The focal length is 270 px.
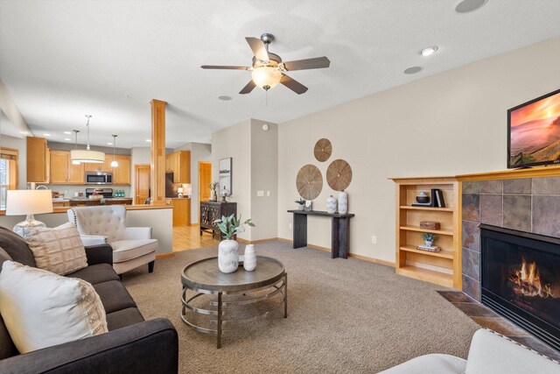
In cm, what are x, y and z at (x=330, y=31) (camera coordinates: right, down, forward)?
(49, -150, 257)

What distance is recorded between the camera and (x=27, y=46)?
2.82 m

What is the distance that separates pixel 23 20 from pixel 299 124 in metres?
4.20

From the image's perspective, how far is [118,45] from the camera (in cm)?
280

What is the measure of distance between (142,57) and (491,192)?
4016 millimetres

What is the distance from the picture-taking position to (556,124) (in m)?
2.15

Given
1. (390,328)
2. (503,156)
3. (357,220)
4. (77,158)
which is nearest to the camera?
(390,328)

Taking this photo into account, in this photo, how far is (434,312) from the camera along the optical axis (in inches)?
98.8

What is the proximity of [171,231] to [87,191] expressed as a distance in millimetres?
5816

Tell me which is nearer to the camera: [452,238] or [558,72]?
[558,72]

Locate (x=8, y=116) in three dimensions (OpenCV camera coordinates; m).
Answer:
(-4.30, -1.11, 4.20)

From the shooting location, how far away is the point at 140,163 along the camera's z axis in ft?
29.8

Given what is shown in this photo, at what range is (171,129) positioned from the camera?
6.47 metres

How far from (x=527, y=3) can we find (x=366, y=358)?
306 centimetres

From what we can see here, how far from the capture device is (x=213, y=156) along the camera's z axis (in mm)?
6855

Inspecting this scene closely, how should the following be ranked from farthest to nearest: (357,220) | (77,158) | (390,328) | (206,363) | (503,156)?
(77,158)
(357,220)
(503,156)
(390,328)
(206,363)

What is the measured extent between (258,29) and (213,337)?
2.73 meters

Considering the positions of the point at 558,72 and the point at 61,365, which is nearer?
the point at 61,365

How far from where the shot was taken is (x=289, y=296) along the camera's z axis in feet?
9.36

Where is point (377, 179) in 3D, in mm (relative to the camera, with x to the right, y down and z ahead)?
(1549, -125, 4211)

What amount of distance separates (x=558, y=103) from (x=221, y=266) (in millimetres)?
3054

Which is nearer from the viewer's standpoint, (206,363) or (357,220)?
(206,363)

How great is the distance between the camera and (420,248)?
3521mm
